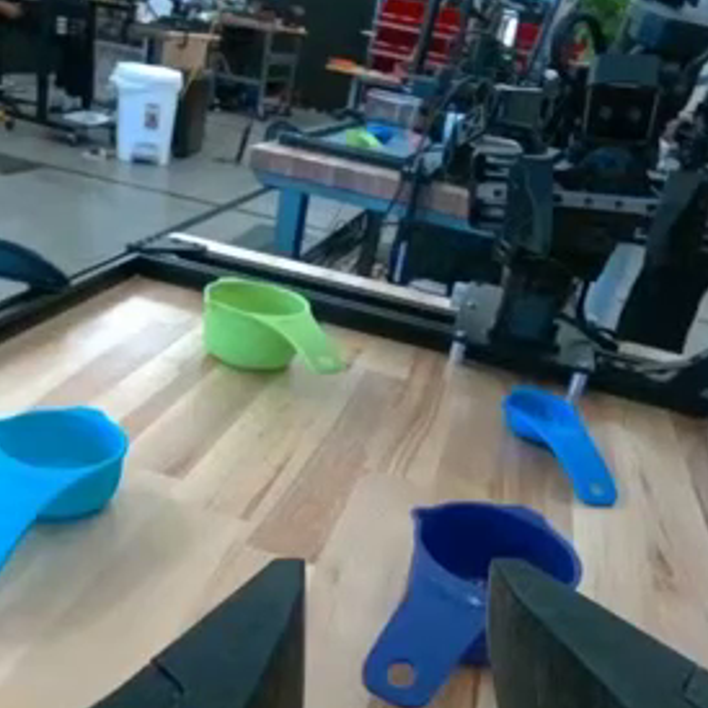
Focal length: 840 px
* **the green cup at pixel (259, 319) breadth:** 0.088 m
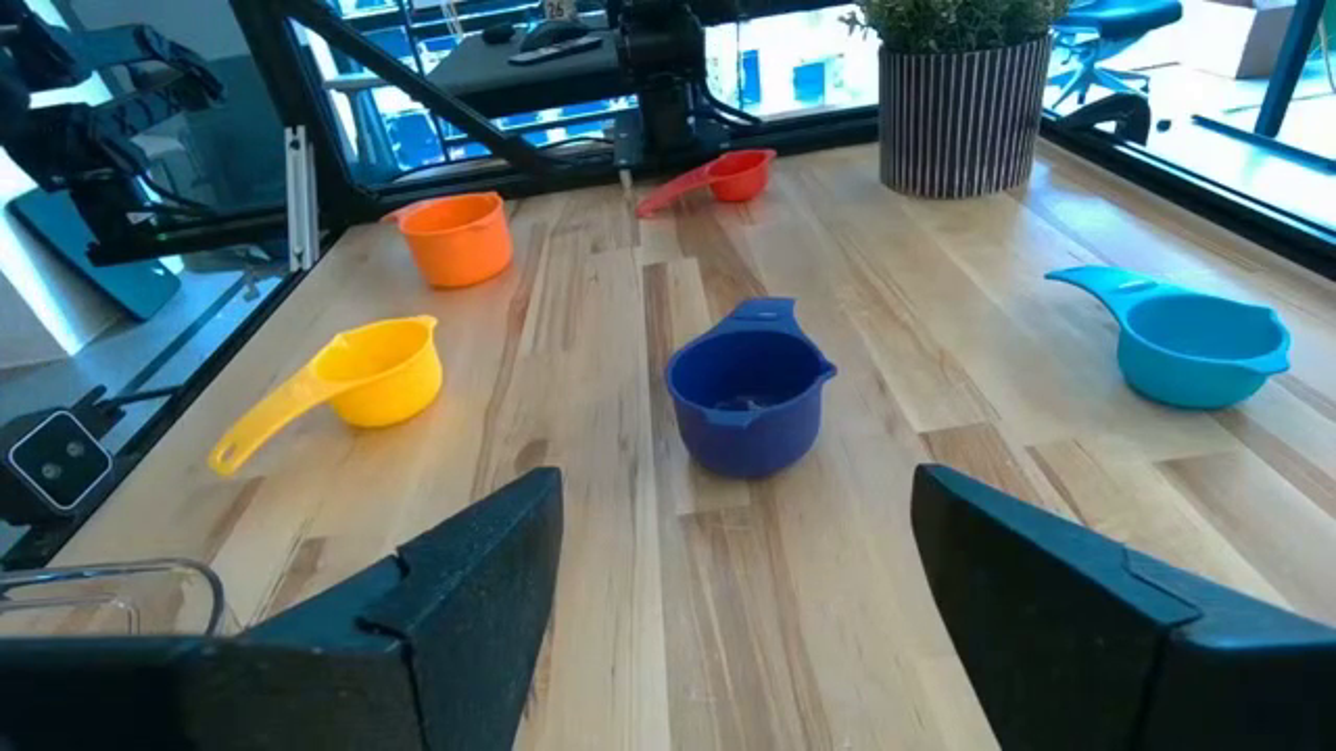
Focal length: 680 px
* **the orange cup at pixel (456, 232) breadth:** 0.080 m
